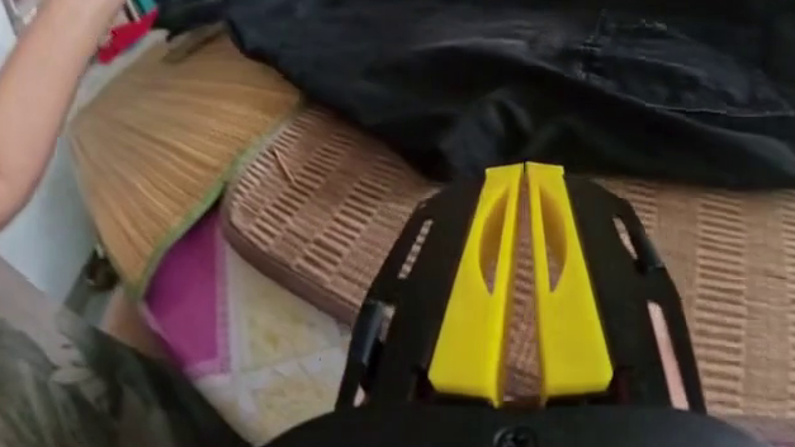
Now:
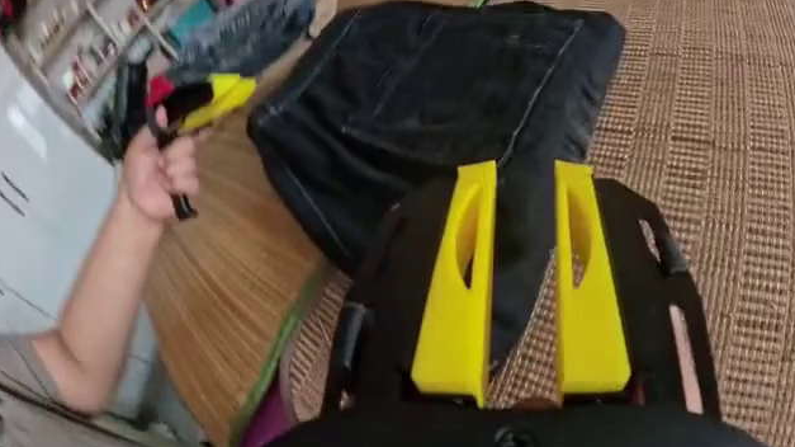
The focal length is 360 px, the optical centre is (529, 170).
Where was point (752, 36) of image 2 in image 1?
hidden
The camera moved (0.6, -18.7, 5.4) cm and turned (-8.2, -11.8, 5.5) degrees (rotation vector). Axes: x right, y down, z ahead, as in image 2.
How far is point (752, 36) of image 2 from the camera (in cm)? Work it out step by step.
In image 1: hidden, so can't triangulate
Estimated depth: about 33.8 cm
